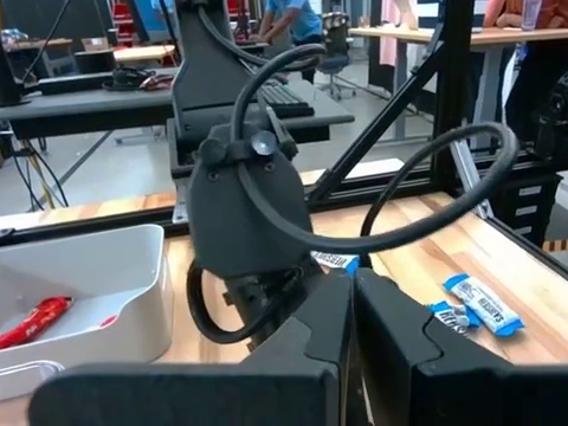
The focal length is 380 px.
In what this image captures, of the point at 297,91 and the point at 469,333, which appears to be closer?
the point at 469,333

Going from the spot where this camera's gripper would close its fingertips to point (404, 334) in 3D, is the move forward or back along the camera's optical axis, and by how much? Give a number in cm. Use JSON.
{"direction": "back", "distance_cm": 4.3}

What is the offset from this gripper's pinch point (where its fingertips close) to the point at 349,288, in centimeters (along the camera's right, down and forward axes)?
(-0.4, -0.2, -1.9)

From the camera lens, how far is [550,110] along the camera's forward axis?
25.02 inches

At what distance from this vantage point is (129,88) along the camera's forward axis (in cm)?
92.9

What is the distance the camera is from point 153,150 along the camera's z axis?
147.06 inches

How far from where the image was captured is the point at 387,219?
0.565 meters

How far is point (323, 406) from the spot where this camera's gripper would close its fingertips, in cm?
7.5

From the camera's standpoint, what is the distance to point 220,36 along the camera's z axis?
272 mm

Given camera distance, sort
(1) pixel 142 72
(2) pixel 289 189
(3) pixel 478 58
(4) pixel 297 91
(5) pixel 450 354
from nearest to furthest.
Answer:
(5) pixel 450 354, (2) pixel 289 189, (1) pixel 142 72, (4) pixel 297 91, (3) pixel 478 58

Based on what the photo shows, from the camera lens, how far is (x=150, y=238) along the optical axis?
442 mm

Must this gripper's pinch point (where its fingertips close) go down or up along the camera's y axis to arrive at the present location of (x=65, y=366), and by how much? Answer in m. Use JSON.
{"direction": "down", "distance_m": 0.112}

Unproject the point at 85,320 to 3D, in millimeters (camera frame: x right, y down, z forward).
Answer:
(-213, 116, 430)

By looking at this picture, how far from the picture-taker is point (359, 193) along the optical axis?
0.612 meters

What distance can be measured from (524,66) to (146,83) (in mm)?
2161

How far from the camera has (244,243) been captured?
0.604ft

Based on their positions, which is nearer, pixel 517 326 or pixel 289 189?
pixel 289 189

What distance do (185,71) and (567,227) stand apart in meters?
2.297

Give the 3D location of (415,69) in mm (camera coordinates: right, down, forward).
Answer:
(193, -210, 546)

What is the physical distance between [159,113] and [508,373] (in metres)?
0.899

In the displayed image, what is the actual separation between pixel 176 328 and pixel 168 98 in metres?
0.585

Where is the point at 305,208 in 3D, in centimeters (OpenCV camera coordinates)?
(1.1, -0.2, 19.2)

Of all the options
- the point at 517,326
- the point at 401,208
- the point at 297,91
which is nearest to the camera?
the point at 517,326

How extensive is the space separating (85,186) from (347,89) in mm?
3131

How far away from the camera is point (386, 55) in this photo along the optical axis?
3990 mm

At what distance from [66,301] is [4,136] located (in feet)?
2.086

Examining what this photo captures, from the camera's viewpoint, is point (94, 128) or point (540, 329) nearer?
point (540, 329)
